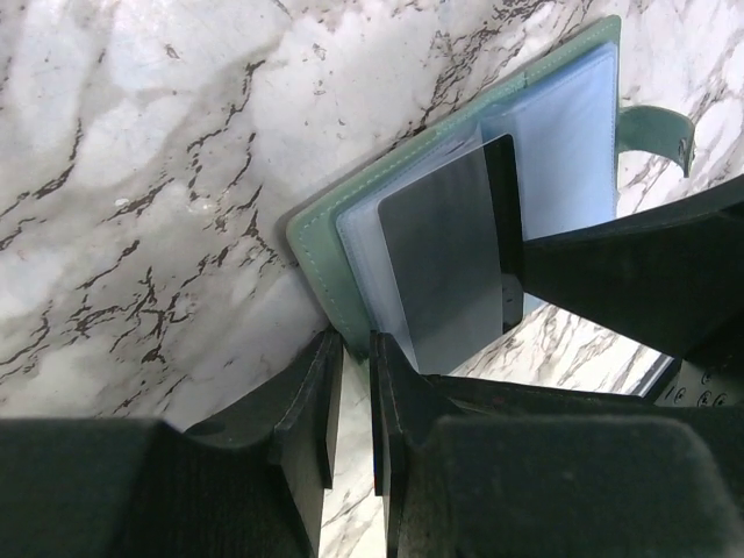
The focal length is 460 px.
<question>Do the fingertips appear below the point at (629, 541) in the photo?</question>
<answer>no</answer>
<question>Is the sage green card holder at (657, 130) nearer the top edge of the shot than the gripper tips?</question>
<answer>yes</answer>
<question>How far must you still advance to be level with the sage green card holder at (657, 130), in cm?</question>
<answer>approx. 9.9cm</answer>
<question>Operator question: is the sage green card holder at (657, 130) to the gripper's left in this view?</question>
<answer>no</answer>
